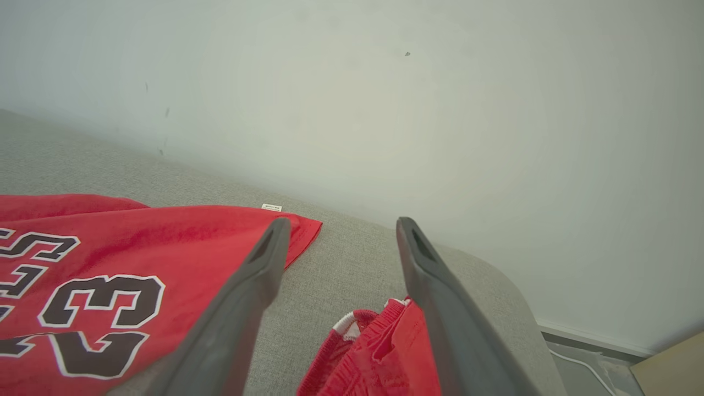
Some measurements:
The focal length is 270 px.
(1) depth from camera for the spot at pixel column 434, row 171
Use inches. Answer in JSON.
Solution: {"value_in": 16.8}
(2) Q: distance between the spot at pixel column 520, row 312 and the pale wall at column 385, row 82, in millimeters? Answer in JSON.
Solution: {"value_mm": 339}
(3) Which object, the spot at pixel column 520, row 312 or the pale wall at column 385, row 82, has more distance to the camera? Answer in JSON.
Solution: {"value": "pale wall at column 385, row 82"}
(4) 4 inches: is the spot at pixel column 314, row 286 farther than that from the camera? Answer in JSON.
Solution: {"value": true}
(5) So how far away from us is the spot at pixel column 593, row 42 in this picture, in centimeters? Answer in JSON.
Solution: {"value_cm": 30.3}
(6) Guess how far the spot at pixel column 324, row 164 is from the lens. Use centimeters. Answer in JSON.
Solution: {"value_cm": 45.9}
